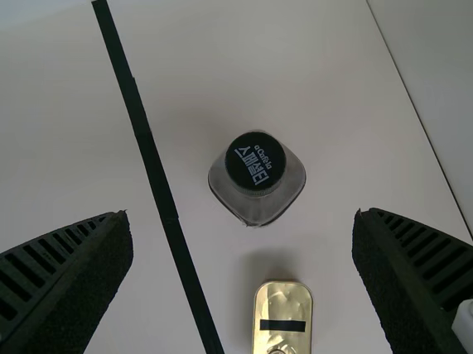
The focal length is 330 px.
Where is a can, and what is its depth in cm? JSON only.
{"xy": [282, 326], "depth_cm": 30.6}
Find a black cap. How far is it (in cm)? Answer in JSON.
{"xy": [254, 157], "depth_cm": 20.5}
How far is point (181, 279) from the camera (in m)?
0.35
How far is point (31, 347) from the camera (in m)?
0.06
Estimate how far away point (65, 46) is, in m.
0.39
